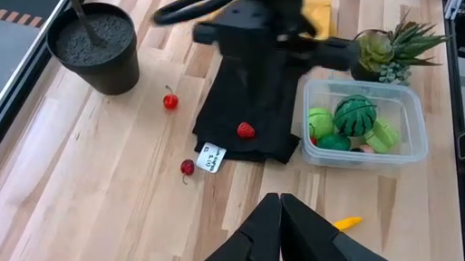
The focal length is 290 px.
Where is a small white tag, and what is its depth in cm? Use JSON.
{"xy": [210, 159], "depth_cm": 46.1}
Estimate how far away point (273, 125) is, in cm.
47.6
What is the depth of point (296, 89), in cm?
52.1
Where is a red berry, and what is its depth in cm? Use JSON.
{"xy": [247, 132], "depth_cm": 46.4}
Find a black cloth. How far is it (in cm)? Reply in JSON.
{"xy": [232, 108], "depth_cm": 49.3}
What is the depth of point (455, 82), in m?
0.560
